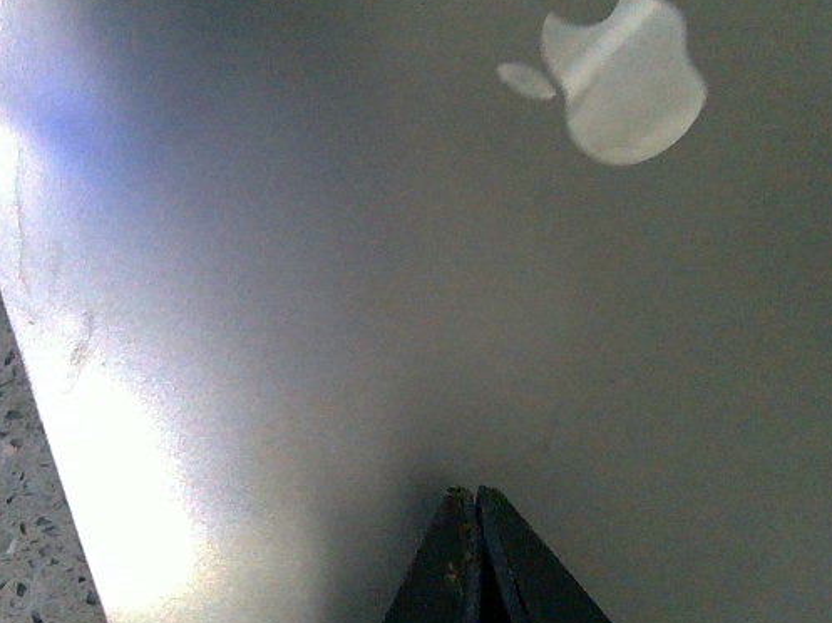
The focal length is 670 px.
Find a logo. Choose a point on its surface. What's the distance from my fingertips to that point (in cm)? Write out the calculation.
Where the fingertips would meet: at (453, 509), depth ≈ 10.0 cm
Logo: at (626, 76), depth ≈ 11.0 cm
Forward = object depth − fingertip depth = 11.0 − 10.0 = 1.0 cm
Right of the fingertips ≈ 3.0 cm
Down from the fingertips ≈ -7.0 cm
Distance = √(forward² + right² + down²) = √(1.0² + 3.0² + (-7.0)²) = 7.7 cm
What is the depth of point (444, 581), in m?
0.07
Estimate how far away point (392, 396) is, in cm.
10.2
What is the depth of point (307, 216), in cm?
10.0
